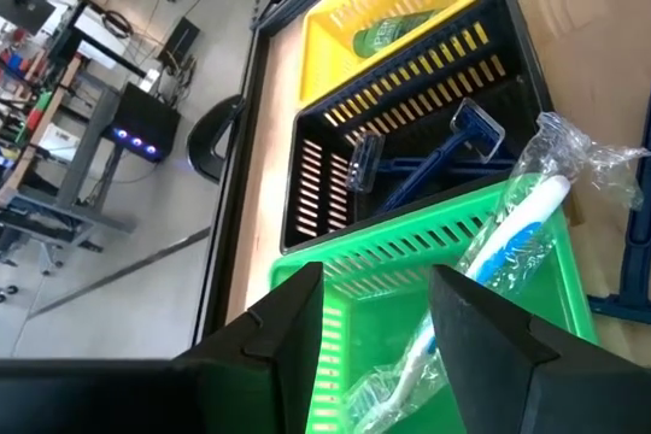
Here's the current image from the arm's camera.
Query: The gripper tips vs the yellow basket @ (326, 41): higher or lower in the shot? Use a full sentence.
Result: In the shot, the gripper tips appear lower than the yellow basket @ (326, 41).
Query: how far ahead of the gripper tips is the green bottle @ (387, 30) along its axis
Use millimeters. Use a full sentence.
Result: The forward distance from the fingertips along the tool axis to the green bottle @ (387, 30) is 237 mm.
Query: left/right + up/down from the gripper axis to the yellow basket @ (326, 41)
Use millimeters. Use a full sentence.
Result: In the end effector's frame, pointing the fingers straight at the yellow basket @ (326, 41) calls for a shift of 26 mm left and 86 mm up.
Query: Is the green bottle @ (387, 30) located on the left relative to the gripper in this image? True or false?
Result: false
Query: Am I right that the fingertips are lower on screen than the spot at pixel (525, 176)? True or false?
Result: True.
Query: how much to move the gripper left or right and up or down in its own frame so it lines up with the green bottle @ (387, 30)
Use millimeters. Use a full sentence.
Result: In the gripper frame, pointing the fingers straight at the green bottle @ (387, 30) calls for a shift of 23 mm right and 91 mm up.
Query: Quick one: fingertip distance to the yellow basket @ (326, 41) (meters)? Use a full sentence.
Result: The yellow basket @ (326, 41) is located 0.288 m from the end effector's fingertips.
